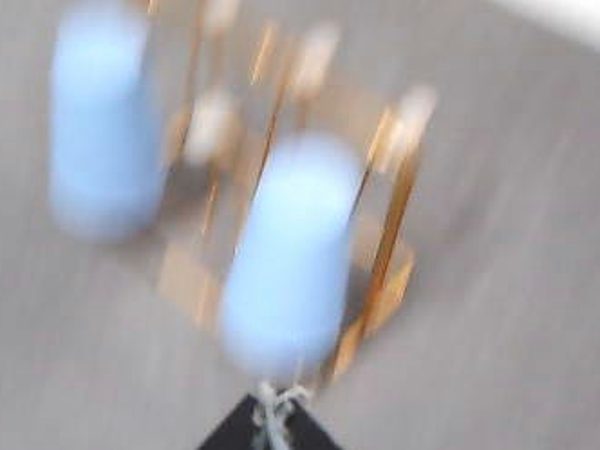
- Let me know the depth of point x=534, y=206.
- roughly 0.679 m
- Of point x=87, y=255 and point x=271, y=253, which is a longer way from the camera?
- point x=87, y=255
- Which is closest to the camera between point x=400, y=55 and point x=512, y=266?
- point x=512, y=266
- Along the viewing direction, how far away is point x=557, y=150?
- roughly 0.723 m
